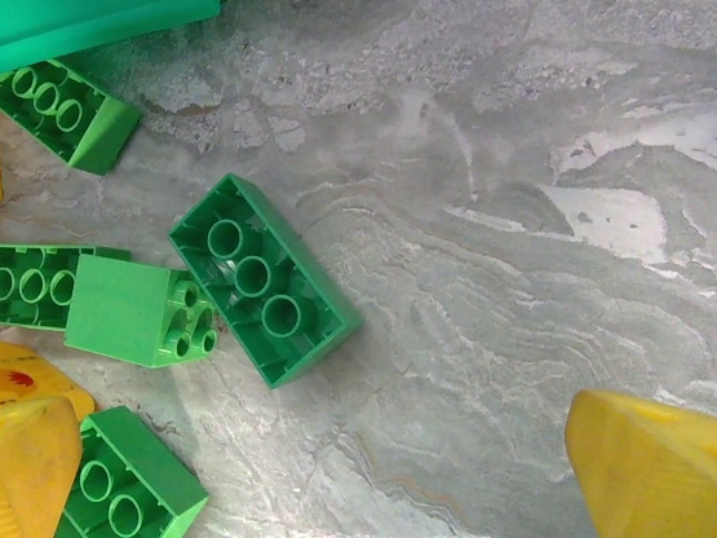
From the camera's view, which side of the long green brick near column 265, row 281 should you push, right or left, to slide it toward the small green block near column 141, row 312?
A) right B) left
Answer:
A
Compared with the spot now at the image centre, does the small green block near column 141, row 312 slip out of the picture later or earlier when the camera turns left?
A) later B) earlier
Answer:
A
